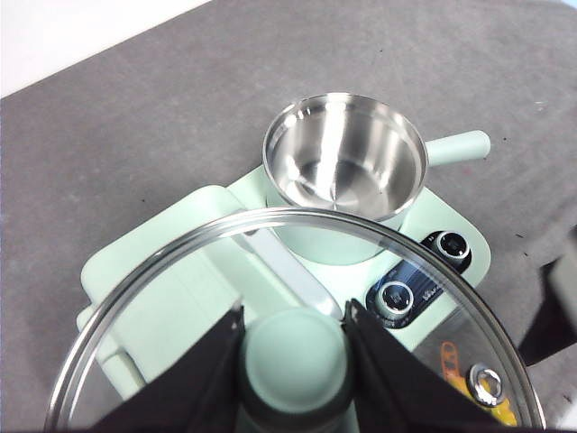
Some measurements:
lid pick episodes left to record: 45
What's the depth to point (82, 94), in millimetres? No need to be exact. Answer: 606
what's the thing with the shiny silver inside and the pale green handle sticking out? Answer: a small cooking pot
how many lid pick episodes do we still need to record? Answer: There are 45 episodes left to record.
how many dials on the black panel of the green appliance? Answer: two dials
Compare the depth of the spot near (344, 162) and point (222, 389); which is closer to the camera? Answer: point (222, 389)
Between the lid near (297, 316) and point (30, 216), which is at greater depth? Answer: point (30, 216)
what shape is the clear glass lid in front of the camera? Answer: The glass lid is round.
